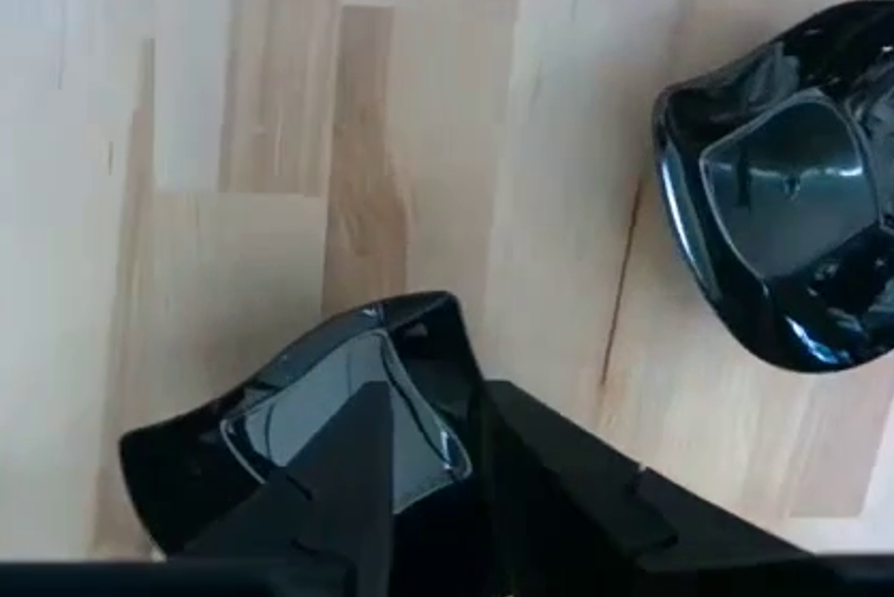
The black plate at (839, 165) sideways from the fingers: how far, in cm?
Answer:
right by 10.2 centimeters
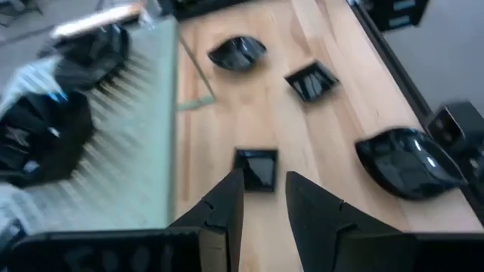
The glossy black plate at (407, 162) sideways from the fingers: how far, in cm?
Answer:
right by 17.5 centimeters
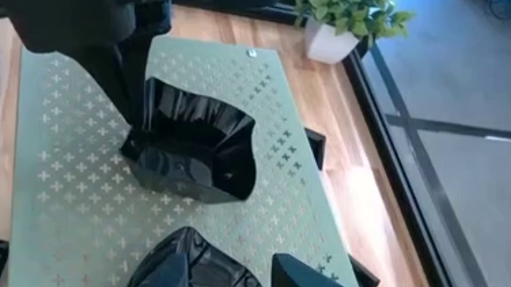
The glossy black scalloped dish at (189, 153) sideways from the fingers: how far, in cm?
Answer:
left by 1.6 centimeters
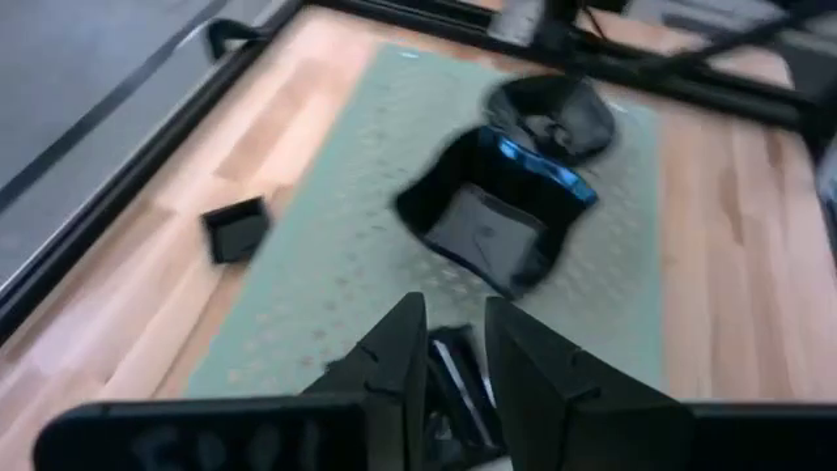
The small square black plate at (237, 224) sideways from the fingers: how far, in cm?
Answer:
left by 19.3 centimeters
